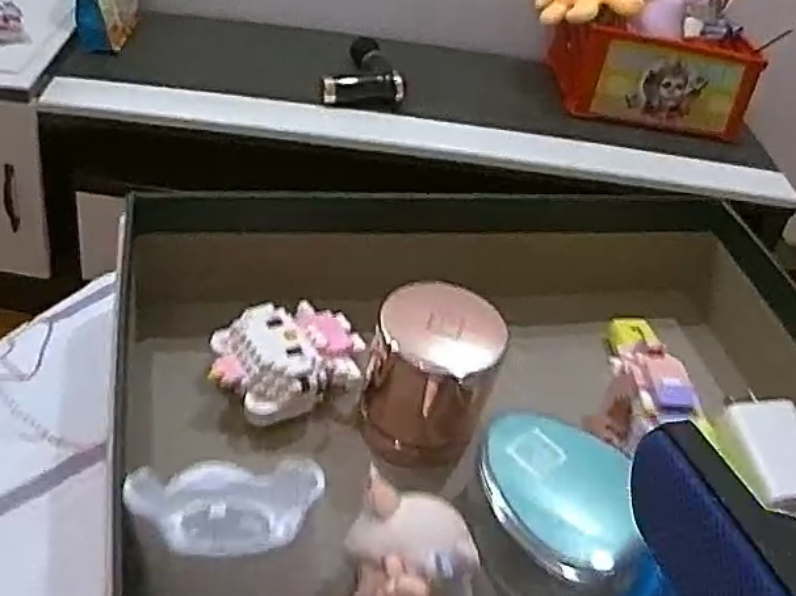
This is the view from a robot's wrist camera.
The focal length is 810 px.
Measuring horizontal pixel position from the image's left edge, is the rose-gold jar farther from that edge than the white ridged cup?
yes
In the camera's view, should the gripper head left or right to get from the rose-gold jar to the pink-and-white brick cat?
left
